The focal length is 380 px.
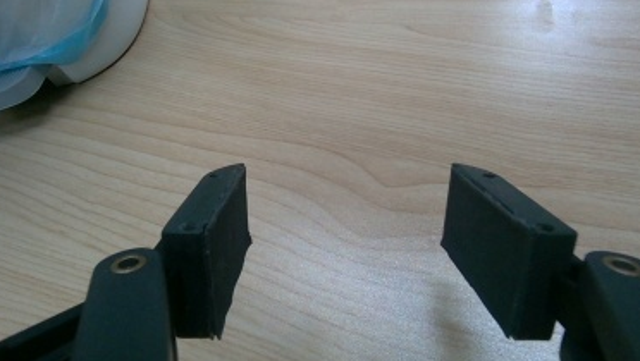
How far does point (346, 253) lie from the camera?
14.7cm

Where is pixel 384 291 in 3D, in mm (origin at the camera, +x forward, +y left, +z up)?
(136, -23, -40)

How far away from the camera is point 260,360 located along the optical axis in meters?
0.13

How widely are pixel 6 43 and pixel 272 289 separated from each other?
8.48 inches

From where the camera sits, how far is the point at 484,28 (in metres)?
0.20

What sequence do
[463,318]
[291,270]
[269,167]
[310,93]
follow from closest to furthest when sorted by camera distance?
1. [463,318]
2. [291,270]
3. [269,167]
4. [310,93]

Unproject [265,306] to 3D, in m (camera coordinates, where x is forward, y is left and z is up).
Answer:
(0.141, 0.020, -0.047)

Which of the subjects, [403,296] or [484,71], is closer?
[403,296]

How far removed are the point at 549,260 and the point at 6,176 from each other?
266 mm

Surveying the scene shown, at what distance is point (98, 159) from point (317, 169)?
0.418ft

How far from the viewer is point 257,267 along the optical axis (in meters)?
0.15

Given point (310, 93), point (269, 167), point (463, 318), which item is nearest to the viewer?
point (463, 318)

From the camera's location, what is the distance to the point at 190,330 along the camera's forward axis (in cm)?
7.3

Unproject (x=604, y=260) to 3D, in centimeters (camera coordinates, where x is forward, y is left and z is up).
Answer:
(6.7, -5.0, -1.4)

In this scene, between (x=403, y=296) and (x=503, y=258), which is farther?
(x=403, y=296)

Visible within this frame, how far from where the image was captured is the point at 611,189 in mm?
141

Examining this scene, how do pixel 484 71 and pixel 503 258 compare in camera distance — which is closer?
pixel 503 258

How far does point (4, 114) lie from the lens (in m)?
0.25

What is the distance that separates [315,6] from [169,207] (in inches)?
6.48

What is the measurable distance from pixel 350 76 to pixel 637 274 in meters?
0.16

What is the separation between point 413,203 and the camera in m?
0.15

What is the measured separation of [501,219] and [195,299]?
0.06 meters

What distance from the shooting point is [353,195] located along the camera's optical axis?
161 mm
